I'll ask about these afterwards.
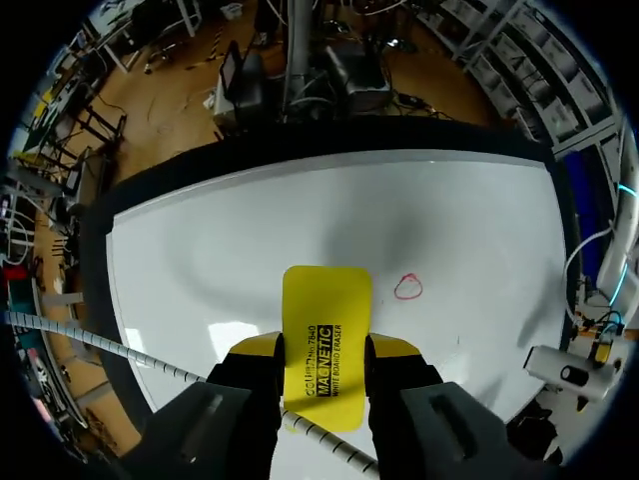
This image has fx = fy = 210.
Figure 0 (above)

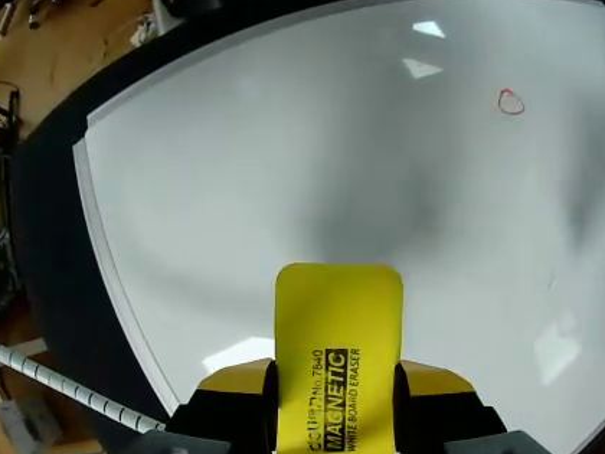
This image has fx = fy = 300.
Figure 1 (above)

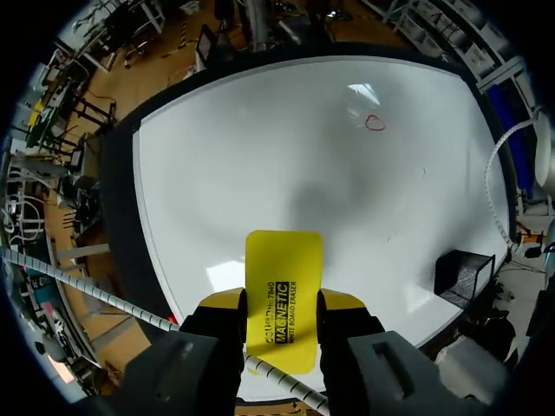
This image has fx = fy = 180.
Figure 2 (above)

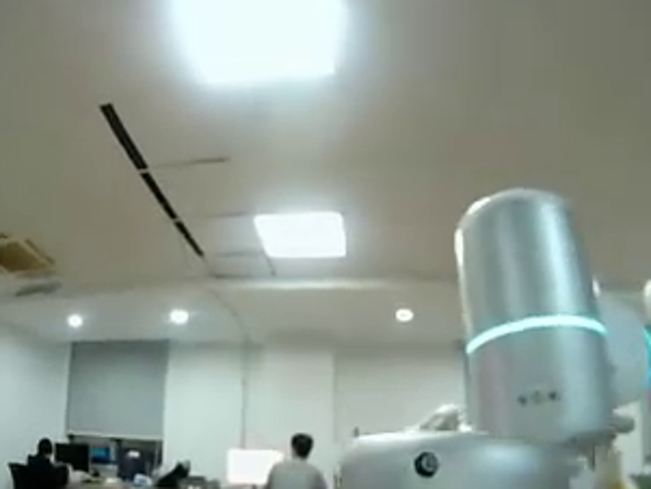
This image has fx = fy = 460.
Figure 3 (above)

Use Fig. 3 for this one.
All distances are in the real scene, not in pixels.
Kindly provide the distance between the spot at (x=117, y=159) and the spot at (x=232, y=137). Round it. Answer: roughly 29 in
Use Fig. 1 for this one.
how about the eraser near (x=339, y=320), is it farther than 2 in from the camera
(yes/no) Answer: Yes
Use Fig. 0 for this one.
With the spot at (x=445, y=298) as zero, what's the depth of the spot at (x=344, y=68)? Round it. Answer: That's about 20 in.
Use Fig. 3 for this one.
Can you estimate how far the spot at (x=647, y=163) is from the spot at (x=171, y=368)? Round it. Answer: I get 190 in.
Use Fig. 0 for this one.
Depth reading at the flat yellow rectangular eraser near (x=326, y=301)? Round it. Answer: The flat yellow rectangular eraser near (x=326, y=301) sits about 4 in away.
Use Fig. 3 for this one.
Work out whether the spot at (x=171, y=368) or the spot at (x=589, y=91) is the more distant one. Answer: The spot at (x=171, y=368) is farther.
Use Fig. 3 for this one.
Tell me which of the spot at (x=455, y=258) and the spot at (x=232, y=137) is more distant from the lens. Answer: The spot at (x=455, y=258) sits farther back.
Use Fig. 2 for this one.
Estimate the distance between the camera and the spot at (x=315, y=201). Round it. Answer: 9 in or so.
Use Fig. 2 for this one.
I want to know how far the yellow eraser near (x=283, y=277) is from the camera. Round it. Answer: Close to 4 in.
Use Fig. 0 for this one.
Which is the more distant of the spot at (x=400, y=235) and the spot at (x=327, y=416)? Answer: Probably the spot at (x=400, y=235).
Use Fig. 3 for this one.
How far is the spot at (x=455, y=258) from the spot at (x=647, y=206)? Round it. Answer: Close to 61 in.
